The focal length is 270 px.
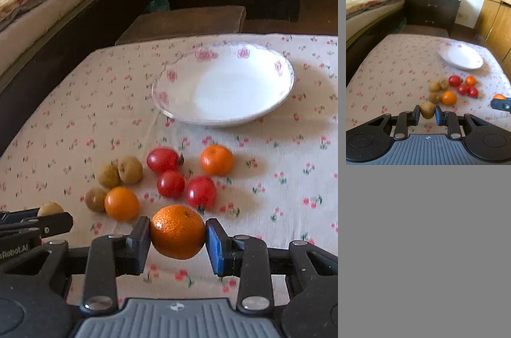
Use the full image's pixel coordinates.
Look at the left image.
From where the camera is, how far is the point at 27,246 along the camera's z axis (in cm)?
15.5

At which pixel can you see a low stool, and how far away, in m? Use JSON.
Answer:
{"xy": [185, 21], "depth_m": 0.532}

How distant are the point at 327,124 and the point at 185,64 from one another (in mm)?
222

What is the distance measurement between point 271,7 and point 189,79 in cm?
81.1

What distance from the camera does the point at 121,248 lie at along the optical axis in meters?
0.100

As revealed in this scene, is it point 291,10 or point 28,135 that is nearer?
point 28,135

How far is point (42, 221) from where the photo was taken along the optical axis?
201 mm

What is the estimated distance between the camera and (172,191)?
25.7cm

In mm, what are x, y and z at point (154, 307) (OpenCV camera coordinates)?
(-4, 33, 57)

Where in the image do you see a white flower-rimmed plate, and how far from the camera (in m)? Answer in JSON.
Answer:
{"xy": [224, 92], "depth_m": 0.343}

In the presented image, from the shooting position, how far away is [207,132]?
31.1 centimetres

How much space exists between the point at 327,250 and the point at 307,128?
145 mm

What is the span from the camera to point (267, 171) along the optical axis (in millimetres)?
259

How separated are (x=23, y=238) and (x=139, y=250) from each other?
10.0cm

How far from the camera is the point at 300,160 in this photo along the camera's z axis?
0.837ft

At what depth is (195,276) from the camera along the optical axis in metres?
0.216

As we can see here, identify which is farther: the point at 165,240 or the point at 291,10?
the point at 291,10

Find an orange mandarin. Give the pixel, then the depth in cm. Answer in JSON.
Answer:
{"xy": [178, 231], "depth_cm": 12.9}

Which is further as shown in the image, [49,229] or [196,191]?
[196,191]

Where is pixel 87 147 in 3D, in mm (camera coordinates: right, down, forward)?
(-111, -29, 352)
